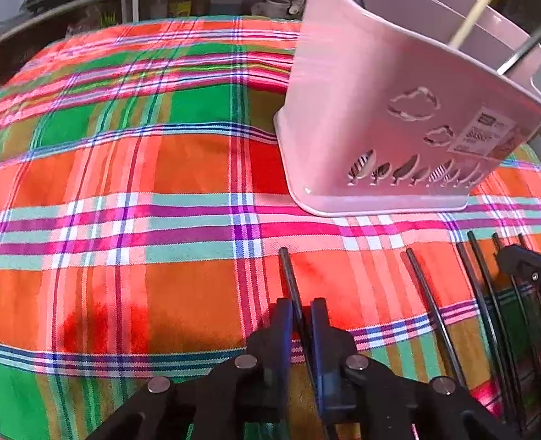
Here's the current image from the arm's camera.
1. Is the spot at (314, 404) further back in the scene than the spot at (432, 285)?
no
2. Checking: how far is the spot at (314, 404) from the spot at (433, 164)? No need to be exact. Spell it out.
fourteen centimetres
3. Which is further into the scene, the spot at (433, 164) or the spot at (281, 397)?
the spot at (433, 164)
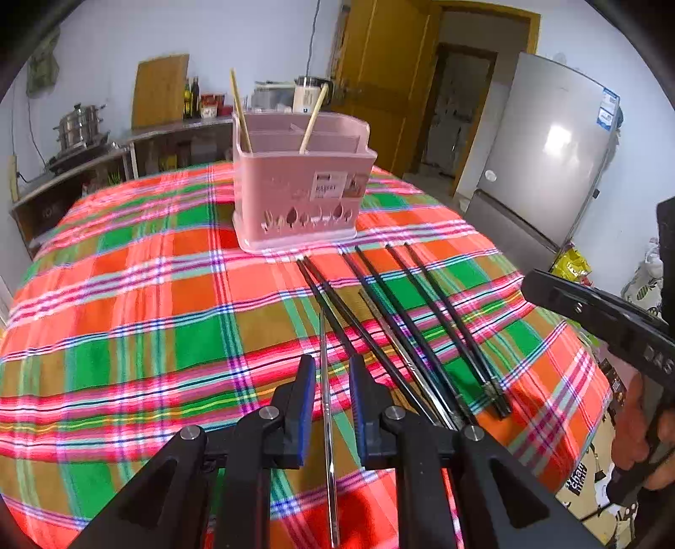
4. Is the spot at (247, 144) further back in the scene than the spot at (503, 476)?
yes
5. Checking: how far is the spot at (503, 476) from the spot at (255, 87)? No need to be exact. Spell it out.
one hundred eighty-three centimetres
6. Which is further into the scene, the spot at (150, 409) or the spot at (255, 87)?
the spot at (255, 87)
